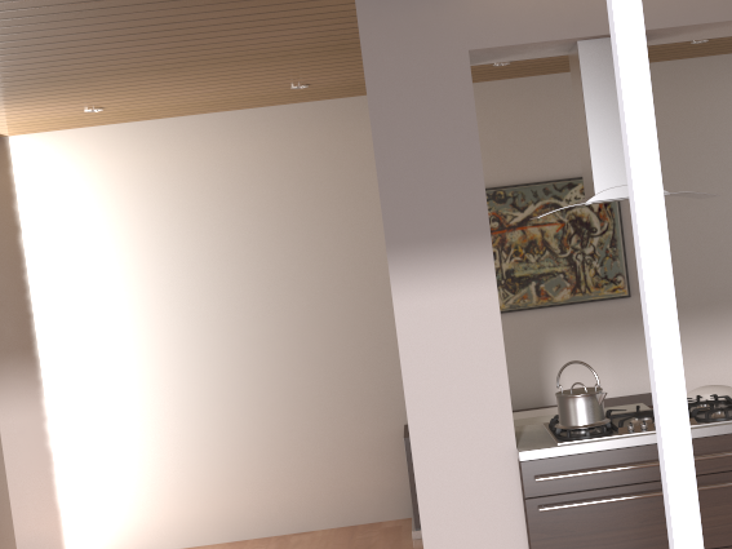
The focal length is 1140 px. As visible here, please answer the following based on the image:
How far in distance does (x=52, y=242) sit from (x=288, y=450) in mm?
1960

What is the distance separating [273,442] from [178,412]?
24.4 inches

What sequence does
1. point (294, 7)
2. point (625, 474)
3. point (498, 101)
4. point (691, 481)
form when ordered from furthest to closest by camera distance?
point (498, 101) > point (294, 7) > point (625, 474) > point (691, 481)

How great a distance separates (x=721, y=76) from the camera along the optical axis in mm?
7168

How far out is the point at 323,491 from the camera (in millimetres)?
7339

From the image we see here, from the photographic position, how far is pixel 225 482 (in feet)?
24.2

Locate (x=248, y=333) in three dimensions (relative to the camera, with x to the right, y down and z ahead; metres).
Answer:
(-0.73, 0.38, 7.33)

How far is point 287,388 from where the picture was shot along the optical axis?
7.33 metres

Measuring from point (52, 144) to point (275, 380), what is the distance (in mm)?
2014

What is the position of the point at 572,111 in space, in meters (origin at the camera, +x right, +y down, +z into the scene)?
(1.31, -1.04, 7.21)

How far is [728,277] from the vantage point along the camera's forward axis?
720cm

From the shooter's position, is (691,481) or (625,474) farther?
(625,474)

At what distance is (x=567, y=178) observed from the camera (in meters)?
7.21

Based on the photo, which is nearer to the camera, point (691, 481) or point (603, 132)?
point (691, 481)

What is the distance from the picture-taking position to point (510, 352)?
727cm

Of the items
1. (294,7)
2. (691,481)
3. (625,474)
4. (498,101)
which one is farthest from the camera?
(498,101)

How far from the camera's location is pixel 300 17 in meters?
4.73

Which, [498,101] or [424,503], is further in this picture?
[498,101]

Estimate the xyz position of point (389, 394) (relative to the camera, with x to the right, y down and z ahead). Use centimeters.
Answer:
(15, 77, 731)

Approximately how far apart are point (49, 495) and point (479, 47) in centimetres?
452

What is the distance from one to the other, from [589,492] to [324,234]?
3.41 metres

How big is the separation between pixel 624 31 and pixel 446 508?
11.9 feet

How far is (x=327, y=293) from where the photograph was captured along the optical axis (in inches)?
288
